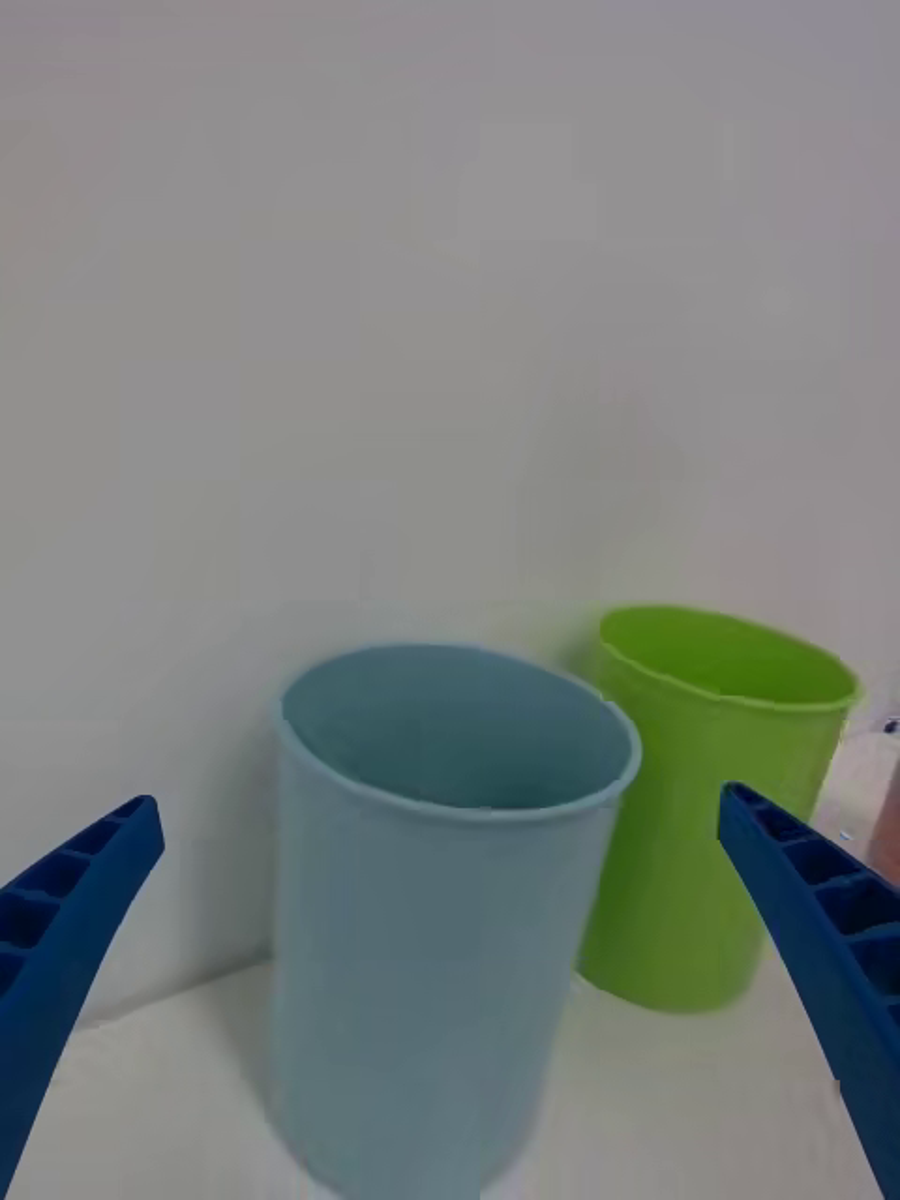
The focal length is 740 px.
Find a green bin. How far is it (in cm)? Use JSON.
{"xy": [666, 910], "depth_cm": 44.8}
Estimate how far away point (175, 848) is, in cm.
40.8
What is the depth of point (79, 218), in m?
0.29
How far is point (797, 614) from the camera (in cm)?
68.6
